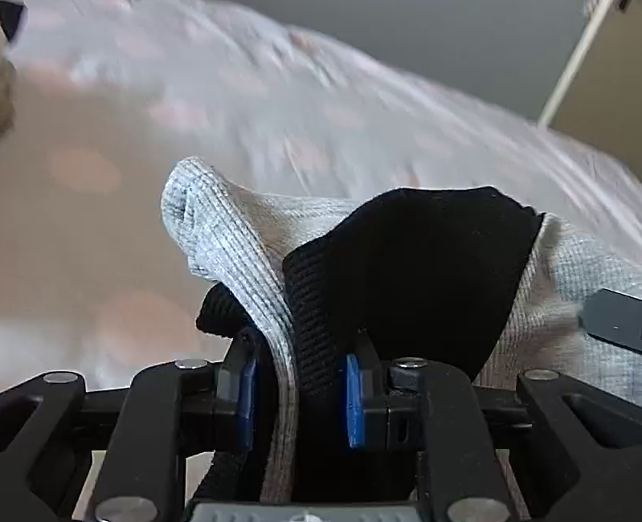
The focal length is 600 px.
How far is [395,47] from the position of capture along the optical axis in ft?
6.100

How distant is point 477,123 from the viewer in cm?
107.6

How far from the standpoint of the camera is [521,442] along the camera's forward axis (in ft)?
0.304

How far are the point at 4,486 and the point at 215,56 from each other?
83.8 centimetres

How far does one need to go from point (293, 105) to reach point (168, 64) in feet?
0.587

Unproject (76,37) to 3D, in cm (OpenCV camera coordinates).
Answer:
(-32.0, -28.7, 69.8)

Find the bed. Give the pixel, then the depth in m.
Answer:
(382, 92), 0.999 m

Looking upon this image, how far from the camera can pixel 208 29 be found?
3.025 ft

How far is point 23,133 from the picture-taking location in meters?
0.490

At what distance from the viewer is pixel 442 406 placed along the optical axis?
90 mm

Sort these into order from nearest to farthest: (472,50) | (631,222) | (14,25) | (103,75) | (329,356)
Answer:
(329,356) → (14,25) → (103,75) → (631,222) → (472,50)

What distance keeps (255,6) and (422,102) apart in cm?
94.9

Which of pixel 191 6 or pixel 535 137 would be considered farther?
pixel 535 137

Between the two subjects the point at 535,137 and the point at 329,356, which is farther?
the point at 535,137

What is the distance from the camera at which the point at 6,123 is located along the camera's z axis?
1.584 feet

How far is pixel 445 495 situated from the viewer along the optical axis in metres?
0.067

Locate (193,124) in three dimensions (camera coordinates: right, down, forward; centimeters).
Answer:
(-14.1, -14.9, 63.8)

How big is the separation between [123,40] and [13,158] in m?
0.355

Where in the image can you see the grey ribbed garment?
(237, 221)
